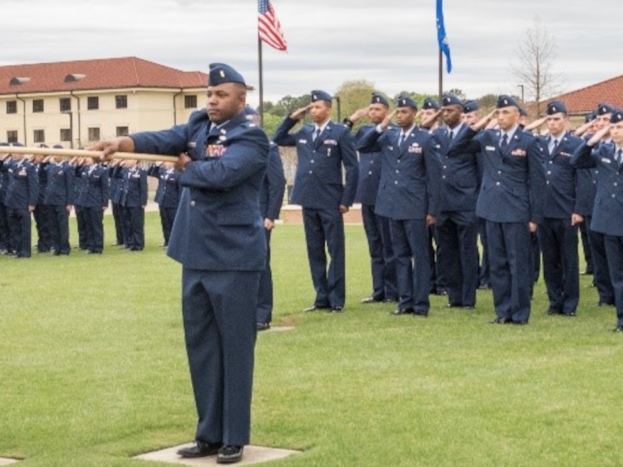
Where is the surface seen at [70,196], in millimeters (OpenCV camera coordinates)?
(-4431, -679, 24742)

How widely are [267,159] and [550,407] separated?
8.19ft

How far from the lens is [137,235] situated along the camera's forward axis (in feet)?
81.9

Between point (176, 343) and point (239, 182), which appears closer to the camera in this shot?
point (239, 182)

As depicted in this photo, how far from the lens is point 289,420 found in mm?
8060

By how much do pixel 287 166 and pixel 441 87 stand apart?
18.4m

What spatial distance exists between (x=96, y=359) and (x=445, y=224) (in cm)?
489

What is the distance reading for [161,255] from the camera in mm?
22997

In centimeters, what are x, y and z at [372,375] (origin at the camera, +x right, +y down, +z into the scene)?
(44, 102, 959)

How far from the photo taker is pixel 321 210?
1411cm

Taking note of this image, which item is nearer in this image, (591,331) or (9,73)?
(591,331)

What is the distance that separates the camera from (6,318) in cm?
1365

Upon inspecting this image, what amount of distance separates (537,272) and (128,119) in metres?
61.0

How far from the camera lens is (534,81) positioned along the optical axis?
142 feet

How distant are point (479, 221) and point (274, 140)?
3758 mm

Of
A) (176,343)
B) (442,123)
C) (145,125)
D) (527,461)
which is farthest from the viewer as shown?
(145,125)

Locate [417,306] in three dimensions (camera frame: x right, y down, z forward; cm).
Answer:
(107, 74, 1340)

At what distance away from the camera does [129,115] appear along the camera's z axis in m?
74.3

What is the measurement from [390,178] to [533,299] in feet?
7.71

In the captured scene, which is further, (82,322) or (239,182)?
(82,322)

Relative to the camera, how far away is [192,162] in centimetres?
709

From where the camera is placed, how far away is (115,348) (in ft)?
37.0

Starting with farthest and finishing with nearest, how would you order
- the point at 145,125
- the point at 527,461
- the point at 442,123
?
1. the point at 145,125
2. the point at 442,123
3. the point at 527,461
